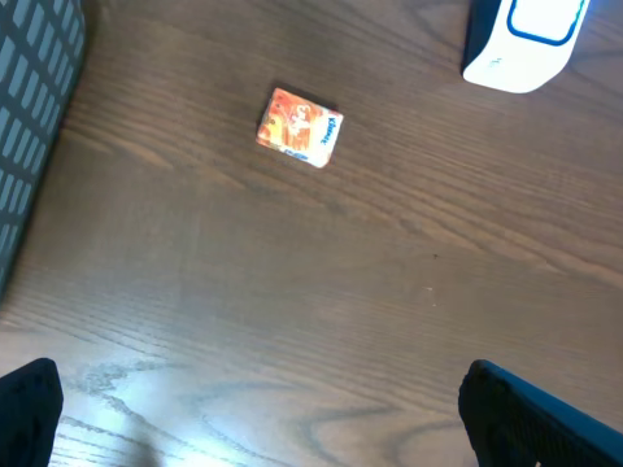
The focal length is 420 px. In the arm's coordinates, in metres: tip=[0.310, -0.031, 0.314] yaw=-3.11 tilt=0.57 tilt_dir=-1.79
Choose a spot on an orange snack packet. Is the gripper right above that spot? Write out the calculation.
Orange snack packet: pixel (300, 125)
Spot straight below the gripper: (204, 299)
Error right in the picture ≈ 0.088 m
Error up in the picture ≈ 0.172 m
Picture right, in the arm's axes = (cos(yaw), sin(yaw)) = (cos(-3.11), sin(-3.11)) = (-1.000, -0.032)
Picture up, in the arm's axes = (-sin(yaw), cos(yaw)) = (0.032, -1.000)
Move = error right × picture right + error up × picture up = 0.088 × (-1.000, -0.032) + 0.172 × (0.032, -1.000) = (-0.082, -0.175) m
Goal = tip + move = (0.310, -0.031) + (-0.082, -0.175) = (0.228, -0.206) m
Distance to move = √((-0.082)² + (-0.175)²) = 0.193 m
Lined up (within 0.02 m)? 0.193 ≥ 0.02, so no
